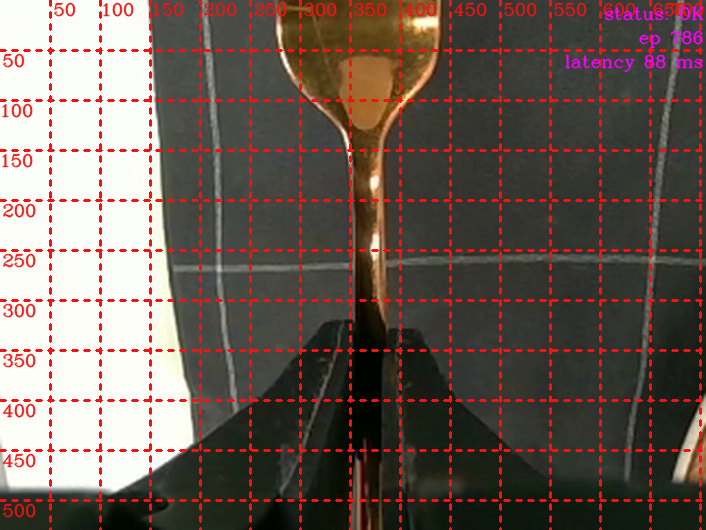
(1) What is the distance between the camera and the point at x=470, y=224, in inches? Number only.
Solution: 7.4
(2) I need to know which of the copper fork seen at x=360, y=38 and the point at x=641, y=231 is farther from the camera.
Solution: point at x=641, y=231
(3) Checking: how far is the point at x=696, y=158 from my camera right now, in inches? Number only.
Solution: 6.8
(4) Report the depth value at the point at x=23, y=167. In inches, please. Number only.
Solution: 8.3
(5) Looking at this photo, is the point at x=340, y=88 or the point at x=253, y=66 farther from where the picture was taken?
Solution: point at x=253, y=66
